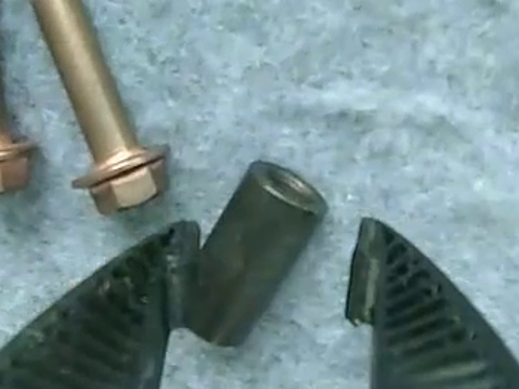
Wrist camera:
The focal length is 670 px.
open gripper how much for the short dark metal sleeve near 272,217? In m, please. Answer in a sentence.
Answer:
To grasp the short dark metal sleeve near 272,217, the gripper must open about 0.017 meters.
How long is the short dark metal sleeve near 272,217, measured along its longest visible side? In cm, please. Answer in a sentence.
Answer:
The true length of the short dark metal sleeve near 272,217, not its pixel size, is 3.7 centimeters.
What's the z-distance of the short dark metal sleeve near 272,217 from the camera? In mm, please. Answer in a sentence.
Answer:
The short dark metal sleeve near 272,217 lies at roughly 124 millimeters from the camera.
